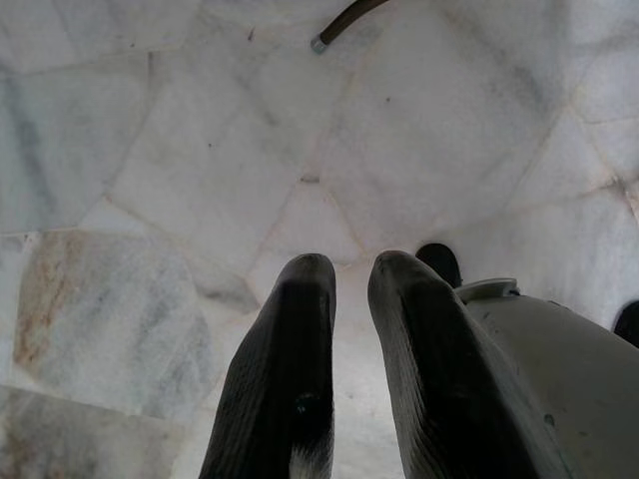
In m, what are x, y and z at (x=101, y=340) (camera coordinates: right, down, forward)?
(-0.423, 0.198, 0.781)

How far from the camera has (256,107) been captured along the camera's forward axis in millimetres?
717

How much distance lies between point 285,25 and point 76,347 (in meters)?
0.725

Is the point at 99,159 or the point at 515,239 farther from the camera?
the point at 99,159

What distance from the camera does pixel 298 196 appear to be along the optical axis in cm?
69.9

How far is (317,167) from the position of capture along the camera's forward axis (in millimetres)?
693

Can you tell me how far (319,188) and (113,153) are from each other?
0.429m

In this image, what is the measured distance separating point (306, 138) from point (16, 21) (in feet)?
2.346

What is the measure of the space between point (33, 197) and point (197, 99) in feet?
1.366

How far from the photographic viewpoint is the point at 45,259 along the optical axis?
81.9 cm

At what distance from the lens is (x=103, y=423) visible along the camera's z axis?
0.777m

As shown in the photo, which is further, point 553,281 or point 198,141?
point 198,141

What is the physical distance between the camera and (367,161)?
0.677 m

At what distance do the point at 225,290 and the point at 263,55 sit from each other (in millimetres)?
423

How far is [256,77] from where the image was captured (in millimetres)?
718

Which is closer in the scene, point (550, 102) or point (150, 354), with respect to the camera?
point (550, 102)

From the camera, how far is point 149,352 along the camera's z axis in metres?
0.757

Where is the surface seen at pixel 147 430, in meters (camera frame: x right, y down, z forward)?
(-0.324, 0.359, 0.756)

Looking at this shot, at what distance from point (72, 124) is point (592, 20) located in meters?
0.963

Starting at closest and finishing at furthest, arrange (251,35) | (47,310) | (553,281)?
(553,281) < (251,35) < (47,310)

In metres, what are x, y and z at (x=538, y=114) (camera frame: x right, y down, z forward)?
(0.343, -0.195, 0.636)

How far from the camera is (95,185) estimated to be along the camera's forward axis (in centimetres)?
80.4

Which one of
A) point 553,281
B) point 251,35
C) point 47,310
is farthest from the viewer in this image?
point 47,310
